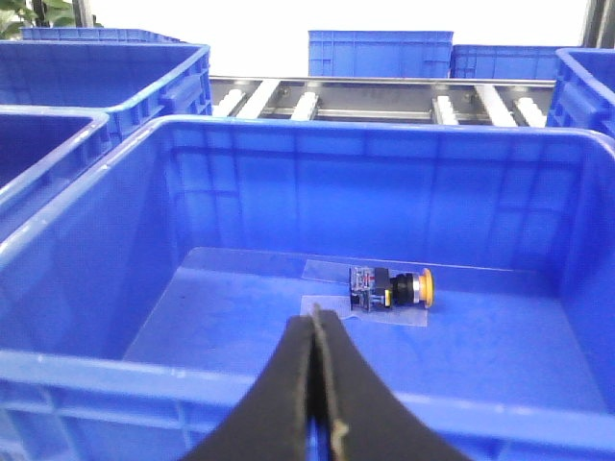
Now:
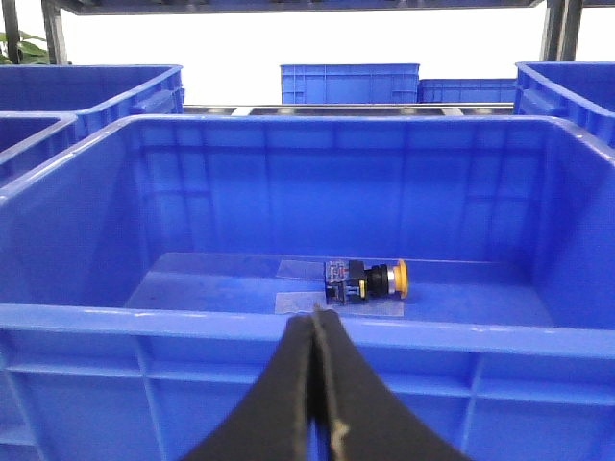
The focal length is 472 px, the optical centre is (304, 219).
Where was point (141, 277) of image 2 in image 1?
[172, 274]
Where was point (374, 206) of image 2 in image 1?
[402, 212]
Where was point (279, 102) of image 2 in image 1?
[306, 73]
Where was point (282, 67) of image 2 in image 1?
[311, 33]
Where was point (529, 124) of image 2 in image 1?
[569, 138]
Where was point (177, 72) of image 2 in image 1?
[205, 54]
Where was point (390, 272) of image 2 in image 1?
[416, 282]
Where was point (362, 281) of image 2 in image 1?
[387, 291]
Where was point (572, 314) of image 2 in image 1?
[597, 338]
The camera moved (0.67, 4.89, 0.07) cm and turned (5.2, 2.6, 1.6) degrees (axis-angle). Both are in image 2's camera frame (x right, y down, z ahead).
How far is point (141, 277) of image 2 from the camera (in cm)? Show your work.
Same point in image 1: (172, 274)
Lens distortion: small
Corrected for the turn = (172, 274) rotated by (-5.2, -2.6, -1.6) degrees = (149, 323)
Parallax in y = 323 - 277 = 46 px
Pixels from centre = 323 - 219 = 104 px
Depth = (focal length · move down - pixels from centre · move ahead) / parallax = (472 · 4.89 - 104 · 0.07) / 46 = (2308.08 - 7.28) / 46 = 2300.8 / 46 = 50.0 cm
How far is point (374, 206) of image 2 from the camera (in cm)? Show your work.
Same point in image 1: (402, 212)
Lens distortion: small
Corrected for the turn = (402, 212) rotated by (-5.2, -2.6, -1.6) degrees = (380, 252)
Parallax in y = 252 - 206 = 46 px
Pixels from centre = 252 - 219 = 33 px
Depth = (focal length · move down - pixels from centre · move ahead) / parallax = (472 · 4.89 - 33 · 0.07) / 46 = (2308.08 - 2.31) / 46 = 2305.77 / 46 = 50.1 cm
